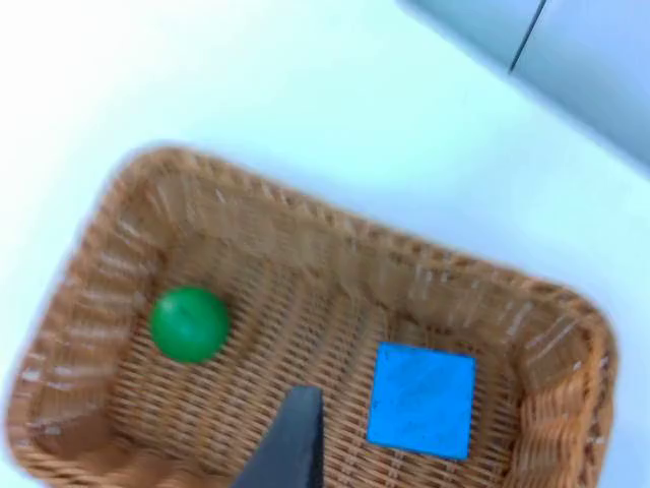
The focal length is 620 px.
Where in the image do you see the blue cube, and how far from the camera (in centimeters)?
(424, 399), 30.3 centimeters

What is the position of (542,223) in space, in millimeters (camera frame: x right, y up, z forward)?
(137, 24, 391)

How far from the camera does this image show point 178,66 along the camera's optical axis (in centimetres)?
42.2

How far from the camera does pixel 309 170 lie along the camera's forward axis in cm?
40.2

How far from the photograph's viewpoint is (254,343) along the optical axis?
0.368m

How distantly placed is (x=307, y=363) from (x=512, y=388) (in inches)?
4.71

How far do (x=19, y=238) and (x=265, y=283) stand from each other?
0.163 metres

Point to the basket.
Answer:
(547, 426)

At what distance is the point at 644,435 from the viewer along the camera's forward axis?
0.365 meters

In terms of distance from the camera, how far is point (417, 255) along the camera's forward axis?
32.6 centimetres

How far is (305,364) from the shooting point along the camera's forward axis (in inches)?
14.34

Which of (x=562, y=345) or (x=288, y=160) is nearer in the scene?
(x=562, y=345)

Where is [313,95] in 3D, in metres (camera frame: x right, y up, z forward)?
(-0.007, 0.112, 0.416)

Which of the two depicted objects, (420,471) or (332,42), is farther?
(332,42)

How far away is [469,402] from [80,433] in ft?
0.692

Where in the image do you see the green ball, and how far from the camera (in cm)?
(189, 323), 33.4 cm

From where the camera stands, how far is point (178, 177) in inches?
13.70

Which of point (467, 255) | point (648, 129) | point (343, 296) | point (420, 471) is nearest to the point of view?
point (467, 255)

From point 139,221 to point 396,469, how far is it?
7.98 inches

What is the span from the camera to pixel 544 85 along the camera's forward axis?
0.458 m
